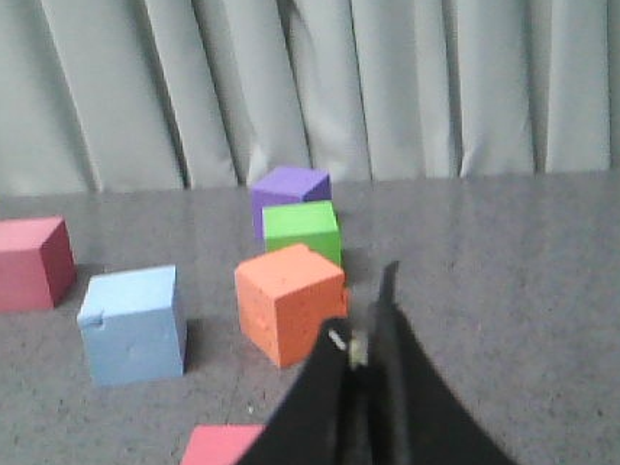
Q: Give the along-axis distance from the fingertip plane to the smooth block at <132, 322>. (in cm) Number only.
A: 32.8
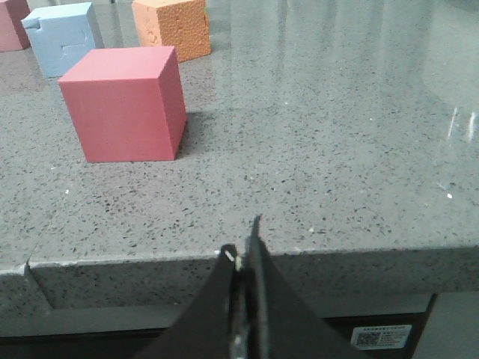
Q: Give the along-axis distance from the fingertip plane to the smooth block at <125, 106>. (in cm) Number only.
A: 13.3
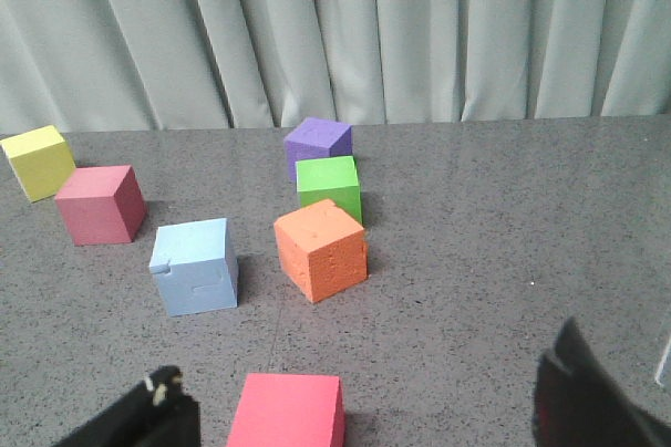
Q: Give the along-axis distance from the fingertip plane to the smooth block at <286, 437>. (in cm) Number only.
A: 16.7
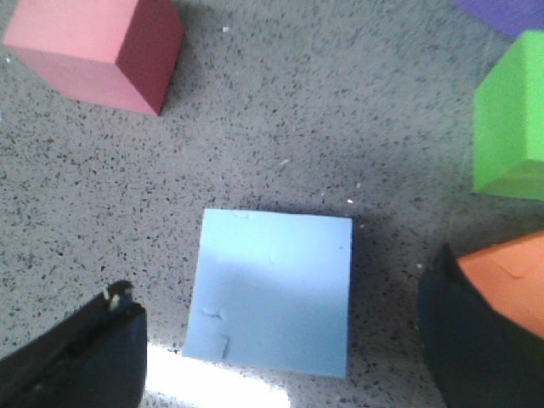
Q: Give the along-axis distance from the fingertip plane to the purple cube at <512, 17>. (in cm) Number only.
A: 16.5
